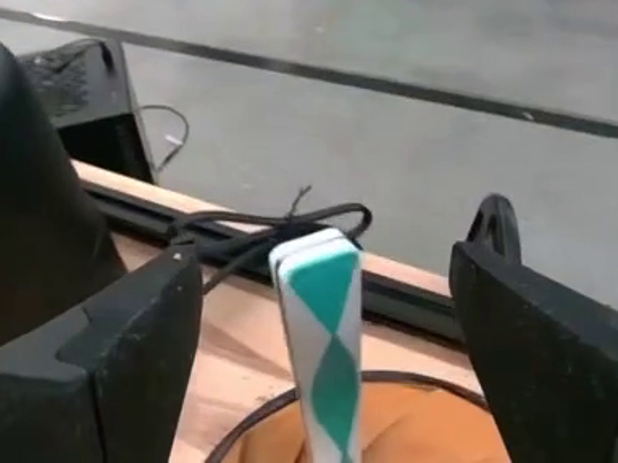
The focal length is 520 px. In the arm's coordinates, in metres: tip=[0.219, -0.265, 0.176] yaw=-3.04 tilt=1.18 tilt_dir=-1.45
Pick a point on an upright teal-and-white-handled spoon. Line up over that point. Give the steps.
Upright teal-and-white-handled spoon: at (317, 321)
Where the gripper would land: (327, 264)
Offset right in the image ≈ -0.003 m
Offset up in the image ≈ -0.010 m
Image right, in the arm's axes = (cos(yaw), sin(yaw)) = (cos(-3.04), sin(-3.04)) = (-0.995, -0.101)
Image up, in the arm's axes = (-sin(yaw), cos(yaw)) = (0.101, -0.995)
Move = offset right × image right + offset up × image up = -0.003 × (-0.995, -0.101) + (-0.010) × (0.101, -0.995) = (0.002, 0.010) m
Goal = tip + move = (0.219, -0.265) + (0.002, 0.010) = (0.221, -0.255) m
Length of the move = √(0.002² + 0.010²) = 0.010 m
Lined up before the move (within 0.02 m)? 0.010 < 0.02, so yes
